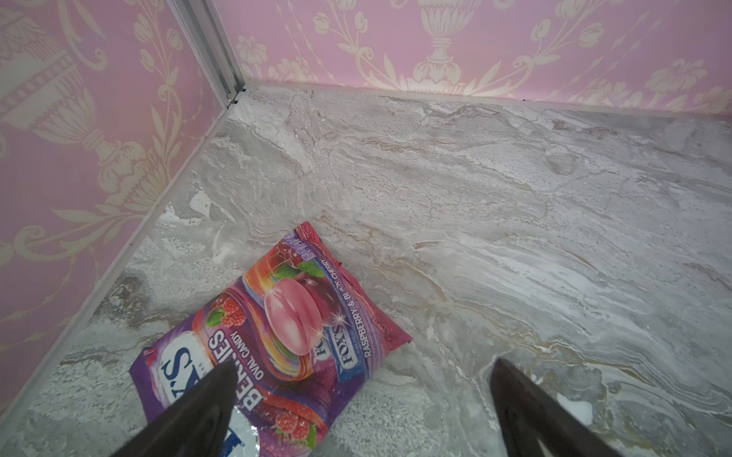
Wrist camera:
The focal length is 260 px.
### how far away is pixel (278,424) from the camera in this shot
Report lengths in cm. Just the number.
15.9

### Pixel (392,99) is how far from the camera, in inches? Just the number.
14.0

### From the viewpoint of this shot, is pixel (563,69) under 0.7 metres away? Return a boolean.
True

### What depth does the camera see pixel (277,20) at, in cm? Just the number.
35.2

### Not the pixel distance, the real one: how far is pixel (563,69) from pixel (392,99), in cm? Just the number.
21.7

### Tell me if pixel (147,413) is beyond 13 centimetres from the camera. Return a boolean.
True

